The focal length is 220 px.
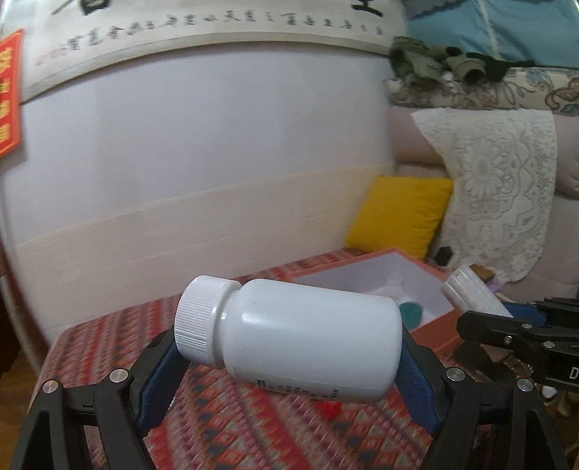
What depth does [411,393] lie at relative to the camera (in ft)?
0.201

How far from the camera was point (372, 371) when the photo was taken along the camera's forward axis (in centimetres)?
6.8

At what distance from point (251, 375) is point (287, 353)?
0.060 ft

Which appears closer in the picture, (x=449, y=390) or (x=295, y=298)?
(x=449, y=390)

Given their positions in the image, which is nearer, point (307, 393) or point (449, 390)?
point (449, 390)

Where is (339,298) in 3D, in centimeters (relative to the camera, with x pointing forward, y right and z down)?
(8.5, 2.0, 2.2)

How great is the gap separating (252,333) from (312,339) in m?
0.022

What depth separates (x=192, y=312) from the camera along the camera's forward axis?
3.20 inches

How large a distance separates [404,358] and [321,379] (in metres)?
0.034

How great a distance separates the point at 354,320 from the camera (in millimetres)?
76

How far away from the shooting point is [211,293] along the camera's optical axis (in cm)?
8.7

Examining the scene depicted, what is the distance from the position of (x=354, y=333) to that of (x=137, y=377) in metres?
0.080

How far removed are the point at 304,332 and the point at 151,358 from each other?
60mm

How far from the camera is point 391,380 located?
6.7 centimetres

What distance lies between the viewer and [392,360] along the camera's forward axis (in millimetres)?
68

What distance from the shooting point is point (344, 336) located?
0.073 m

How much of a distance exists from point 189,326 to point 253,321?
0.088 feet

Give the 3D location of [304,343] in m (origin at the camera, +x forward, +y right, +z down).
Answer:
(0.073, 0.006, 0.035)

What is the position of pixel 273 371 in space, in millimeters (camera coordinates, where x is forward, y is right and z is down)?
(73, -6, 48)

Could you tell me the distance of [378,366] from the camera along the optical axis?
6.8 cm
